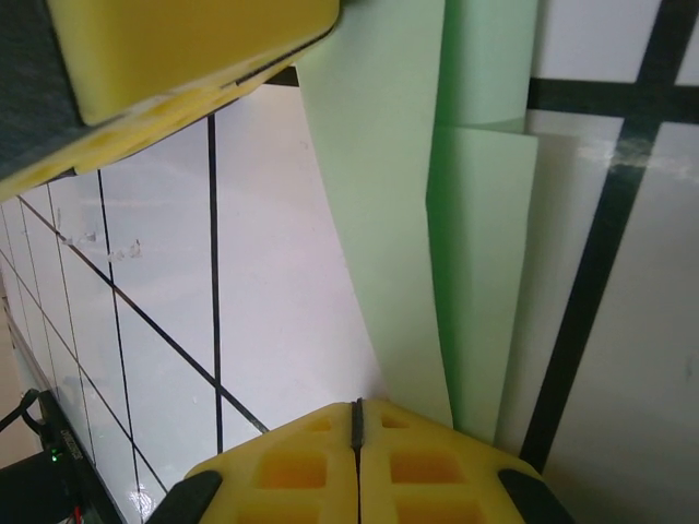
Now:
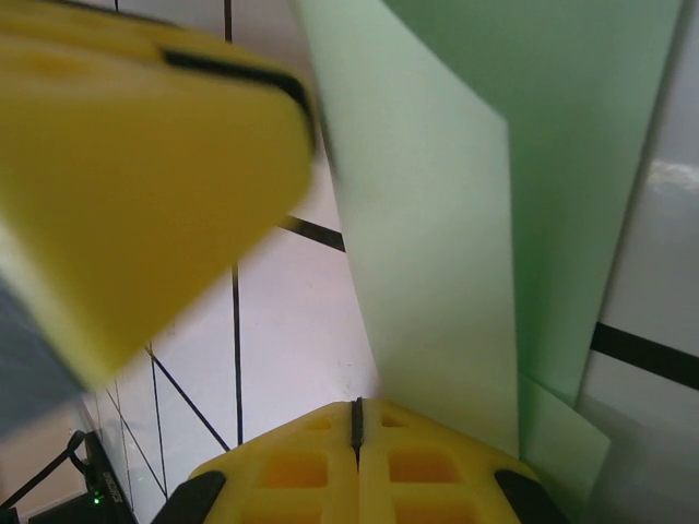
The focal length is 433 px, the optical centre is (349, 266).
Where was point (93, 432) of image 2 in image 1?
[48, 391]
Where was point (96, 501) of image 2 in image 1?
[54, 459]
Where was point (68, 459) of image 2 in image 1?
[20, 417]
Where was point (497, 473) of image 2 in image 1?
on the gripper
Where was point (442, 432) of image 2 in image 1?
on the gripper
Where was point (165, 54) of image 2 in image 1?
out of view
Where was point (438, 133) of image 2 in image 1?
out of view
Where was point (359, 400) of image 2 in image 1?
on the gripper
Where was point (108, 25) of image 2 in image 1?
out of view
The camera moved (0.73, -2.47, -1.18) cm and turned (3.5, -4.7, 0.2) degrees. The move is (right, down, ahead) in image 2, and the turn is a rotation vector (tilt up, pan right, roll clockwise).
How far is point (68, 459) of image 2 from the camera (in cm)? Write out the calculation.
Match in image 1: (20, 417)
Lens distortion: small
With the camera's turn undone = (20, 417) rotated by (-3.5, 4.7, -0.2) degrees = (67, 439)
Parallax in y = 439 − 459 = -20 px
Pixels from centre = 439 − 266 = 173 px
Depth = (focal length × move down − pixels from centre × move ahead) / parallax = (433 × (-2.47) − 173 × (-1.18)) / (-20) = (-1069.51 − (-204.14)) / (-20) = -865.37 / (-20) = 43.3 cm
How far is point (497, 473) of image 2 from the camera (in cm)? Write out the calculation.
Match in image 1: it moves with the camera, so can't triangulate
Depth by eye ≈ 6.2 cm
